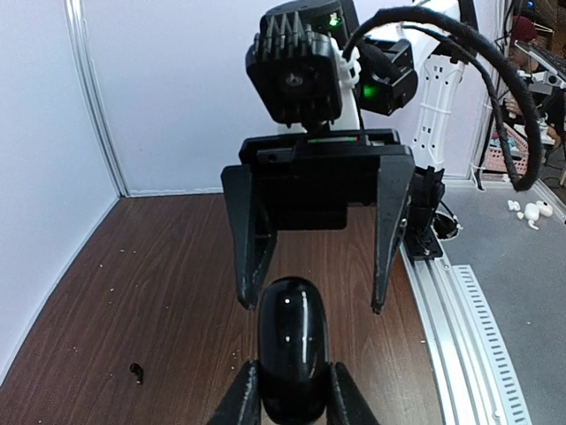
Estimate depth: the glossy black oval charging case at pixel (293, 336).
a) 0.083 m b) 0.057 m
a) 0.083 m

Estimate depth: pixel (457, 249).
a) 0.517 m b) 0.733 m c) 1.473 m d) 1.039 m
a) 0.517 m

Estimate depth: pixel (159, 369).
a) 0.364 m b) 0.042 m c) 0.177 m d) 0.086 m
a) 0.364 m

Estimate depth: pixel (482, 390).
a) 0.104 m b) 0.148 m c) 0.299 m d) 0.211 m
c) 0.299 m

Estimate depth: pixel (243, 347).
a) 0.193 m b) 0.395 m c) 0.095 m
b) 0.395 m

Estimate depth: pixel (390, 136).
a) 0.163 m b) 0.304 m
a) 0.163 m

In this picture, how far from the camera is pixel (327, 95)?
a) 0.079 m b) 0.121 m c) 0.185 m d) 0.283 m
b) 0.121 m

